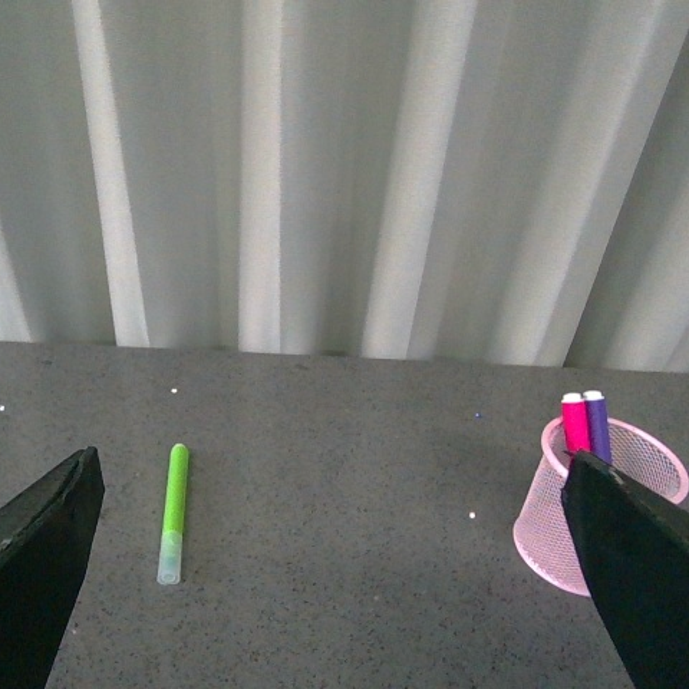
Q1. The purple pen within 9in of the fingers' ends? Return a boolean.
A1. false

